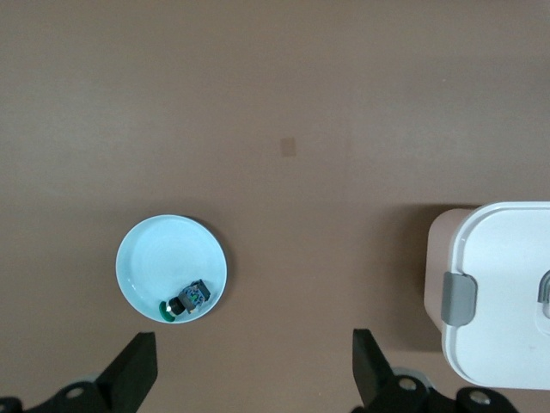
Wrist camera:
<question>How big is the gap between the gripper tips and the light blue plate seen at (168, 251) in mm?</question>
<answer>434</answer>
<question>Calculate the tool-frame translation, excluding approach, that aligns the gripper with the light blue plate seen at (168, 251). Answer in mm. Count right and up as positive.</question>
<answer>-174, -42</answer>
